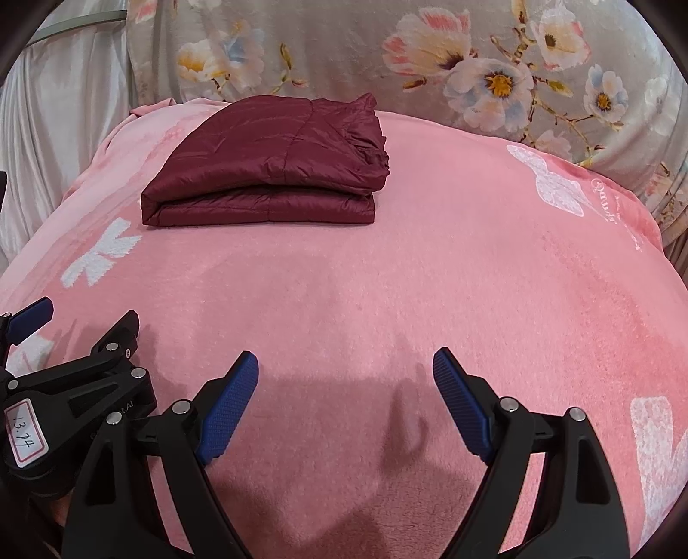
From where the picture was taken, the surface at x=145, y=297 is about 16.6cm away.
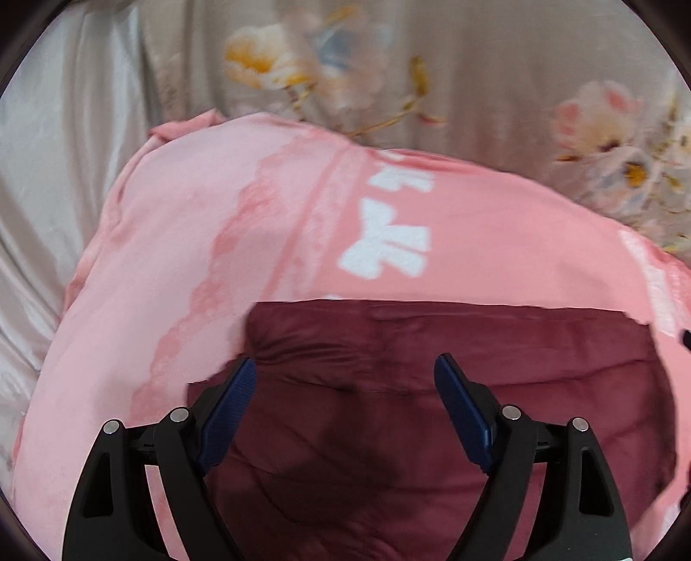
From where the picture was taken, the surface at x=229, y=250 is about 26.1cm away.
